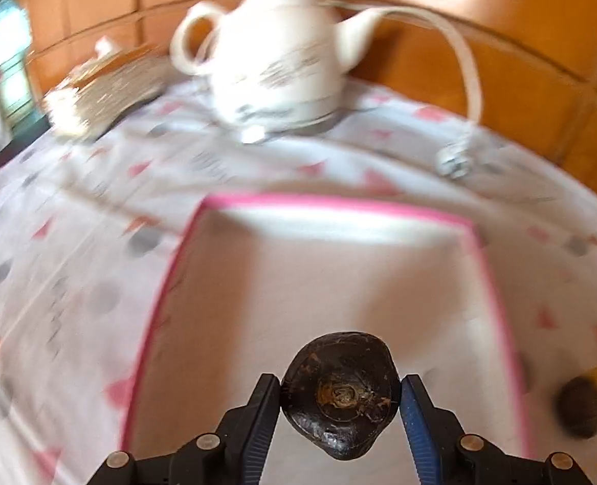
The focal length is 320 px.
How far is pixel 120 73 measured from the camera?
36.1 cm

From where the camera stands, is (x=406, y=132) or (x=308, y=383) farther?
(x=406, y=132)

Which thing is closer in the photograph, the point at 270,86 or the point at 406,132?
the point at 270,86

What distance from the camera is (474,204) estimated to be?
0.813 feet

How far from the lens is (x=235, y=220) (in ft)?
0.705

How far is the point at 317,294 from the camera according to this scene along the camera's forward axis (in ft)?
0.612

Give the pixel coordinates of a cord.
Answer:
[467, 61]

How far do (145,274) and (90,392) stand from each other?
89 millimetres

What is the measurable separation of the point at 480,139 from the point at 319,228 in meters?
0.268

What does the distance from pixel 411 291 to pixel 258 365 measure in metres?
0.105

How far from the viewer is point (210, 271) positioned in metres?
0.199

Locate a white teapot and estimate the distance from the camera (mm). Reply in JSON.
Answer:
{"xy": [280, 45], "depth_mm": 258}

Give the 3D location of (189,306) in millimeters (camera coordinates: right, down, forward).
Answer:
(-67, 36, 179)

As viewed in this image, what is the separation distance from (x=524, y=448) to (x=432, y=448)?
91 mm

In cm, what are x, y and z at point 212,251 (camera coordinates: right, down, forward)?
(-5.9, 0.5, 21.0)

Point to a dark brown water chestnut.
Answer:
(340, 393)

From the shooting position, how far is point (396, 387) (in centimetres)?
10.1

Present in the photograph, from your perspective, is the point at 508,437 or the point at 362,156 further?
the point at 362,156

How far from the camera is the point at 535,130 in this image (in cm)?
30.4

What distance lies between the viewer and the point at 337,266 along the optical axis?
0.661 feet
